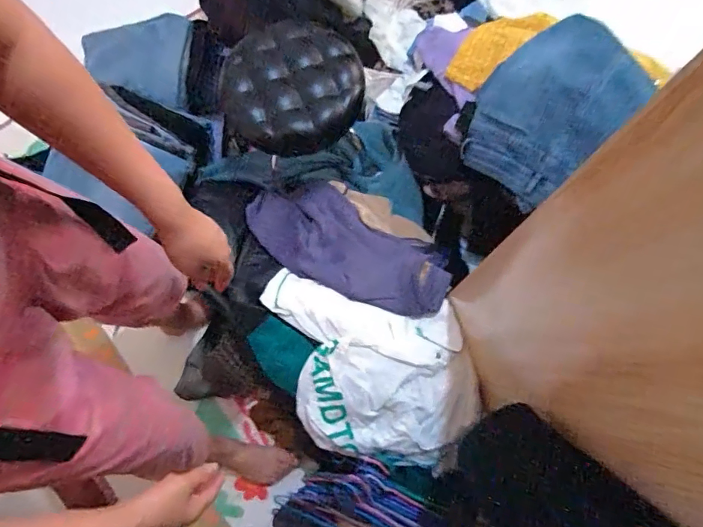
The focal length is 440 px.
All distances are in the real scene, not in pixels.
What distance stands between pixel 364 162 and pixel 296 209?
0.817 ft

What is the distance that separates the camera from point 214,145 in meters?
1.19

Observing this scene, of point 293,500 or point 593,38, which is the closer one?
point 593,38

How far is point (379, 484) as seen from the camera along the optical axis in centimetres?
87.1

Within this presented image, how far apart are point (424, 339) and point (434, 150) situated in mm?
472

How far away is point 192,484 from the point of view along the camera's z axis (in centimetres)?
52.9

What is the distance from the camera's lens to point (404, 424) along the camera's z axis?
82.9cm

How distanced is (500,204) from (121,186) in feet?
2.54

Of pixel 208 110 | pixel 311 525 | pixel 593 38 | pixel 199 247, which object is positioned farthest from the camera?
pixel 208 110

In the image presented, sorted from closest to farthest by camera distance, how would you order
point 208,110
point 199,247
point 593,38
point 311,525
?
point 199,247 < point 593,38 < point 311,525 < point 208,110

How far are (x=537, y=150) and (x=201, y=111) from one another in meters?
0.85

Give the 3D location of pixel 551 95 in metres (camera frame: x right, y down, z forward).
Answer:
(0.390, -0.326, 0.837)

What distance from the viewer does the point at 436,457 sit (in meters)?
0.84

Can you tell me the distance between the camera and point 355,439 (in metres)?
0.85

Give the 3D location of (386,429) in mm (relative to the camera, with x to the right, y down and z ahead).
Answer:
(69, 317, 841)

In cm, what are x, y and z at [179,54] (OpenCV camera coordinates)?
(-44.4, -54.5, 118.4)

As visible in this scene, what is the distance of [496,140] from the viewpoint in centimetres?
91.1

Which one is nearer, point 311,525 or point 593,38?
point 593,38

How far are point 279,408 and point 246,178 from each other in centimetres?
59.7

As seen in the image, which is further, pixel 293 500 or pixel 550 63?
pixel 293 500

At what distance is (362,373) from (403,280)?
0.663 ft

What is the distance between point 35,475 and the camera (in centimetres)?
49.8

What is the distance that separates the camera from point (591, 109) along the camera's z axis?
31.12 inches
